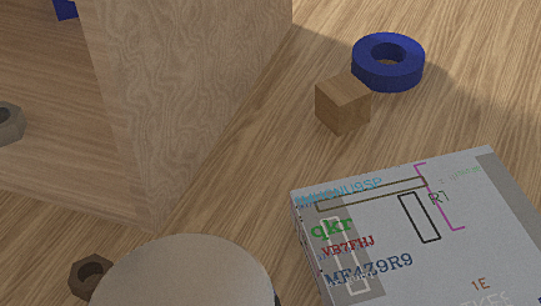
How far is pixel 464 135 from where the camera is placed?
517mm

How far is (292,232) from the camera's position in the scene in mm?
455

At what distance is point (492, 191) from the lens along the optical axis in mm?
438

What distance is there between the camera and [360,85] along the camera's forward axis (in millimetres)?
515

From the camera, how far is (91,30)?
0.341 m

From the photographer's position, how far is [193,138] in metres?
0.478

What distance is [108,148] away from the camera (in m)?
0.506
